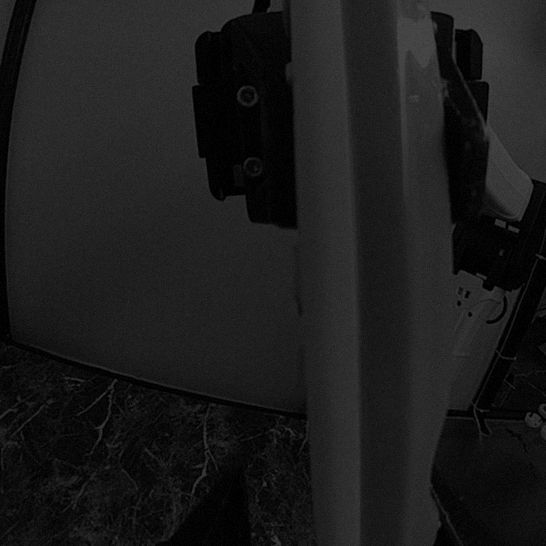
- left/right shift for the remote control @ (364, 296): right: 3 mm
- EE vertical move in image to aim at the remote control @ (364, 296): up
